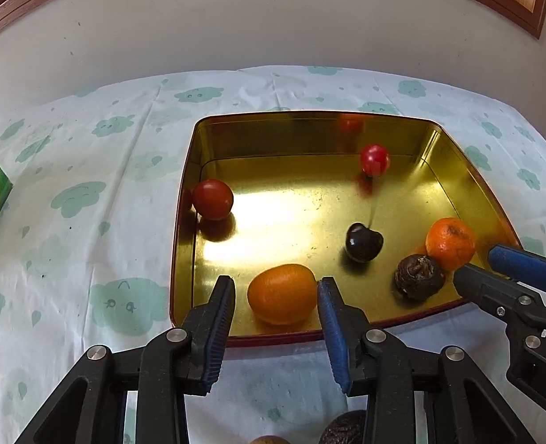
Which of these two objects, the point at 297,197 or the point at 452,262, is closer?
the point at 452,262

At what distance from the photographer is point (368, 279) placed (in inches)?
7.16

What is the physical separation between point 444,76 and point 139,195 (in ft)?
2.321

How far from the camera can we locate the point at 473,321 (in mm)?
157

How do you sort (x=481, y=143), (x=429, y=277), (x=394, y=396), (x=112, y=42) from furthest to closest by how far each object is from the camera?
(x=112, y=42)
(x=481, y=143)
(x=429, y=277)
(x=394, y=396)

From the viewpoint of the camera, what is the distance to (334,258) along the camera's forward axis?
191 millimetres

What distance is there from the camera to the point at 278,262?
0.188 meters

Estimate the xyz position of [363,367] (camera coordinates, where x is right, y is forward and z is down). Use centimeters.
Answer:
(2.6, 6.7, 4.2)

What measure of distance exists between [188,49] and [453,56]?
0.615m

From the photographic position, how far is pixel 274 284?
5.66 inches

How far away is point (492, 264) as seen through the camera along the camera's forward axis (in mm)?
131

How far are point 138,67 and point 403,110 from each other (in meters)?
0.516

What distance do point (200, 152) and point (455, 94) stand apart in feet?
1.603

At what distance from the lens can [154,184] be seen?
0.230 meters

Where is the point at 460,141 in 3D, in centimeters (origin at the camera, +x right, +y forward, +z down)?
(25.9, 29.8, -10.9)

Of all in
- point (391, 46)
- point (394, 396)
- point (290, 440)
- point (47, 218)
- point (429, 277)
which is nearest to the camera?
point (394, 396)

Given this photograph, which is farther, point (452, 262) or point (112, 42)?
point (112, 42)

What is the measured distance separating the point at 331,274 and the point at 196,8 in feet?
1.695

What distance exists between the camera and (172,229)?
0.661 feet

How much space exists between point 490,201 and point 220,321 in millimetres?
218

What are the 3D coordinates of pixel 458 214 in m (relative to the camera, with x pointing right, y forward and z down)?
(0.179, 0.218, -0.005)

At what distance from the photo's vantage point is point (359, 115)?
22.5cm
